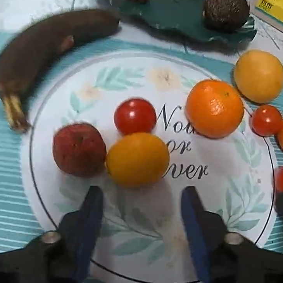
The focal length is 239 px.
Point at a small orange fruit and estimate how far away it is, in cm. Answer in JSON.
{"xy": [137, 159], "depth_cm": 12.6}
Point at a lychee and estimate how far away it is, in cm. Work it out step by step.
Pixel: (79, 149)
Edges: (79, 122), (79, 177)
Size in pixels = 177 − 122 = 55 px
Real size ≈ 3.1 cm
Distance from the camera = focal length × real size / size in pixels = 239 × 3.1 / 55 = 13.5 cm
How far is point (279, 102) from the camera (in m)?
0.238
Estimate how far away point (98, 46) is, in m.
0.213
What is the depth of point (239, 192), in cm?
16.0
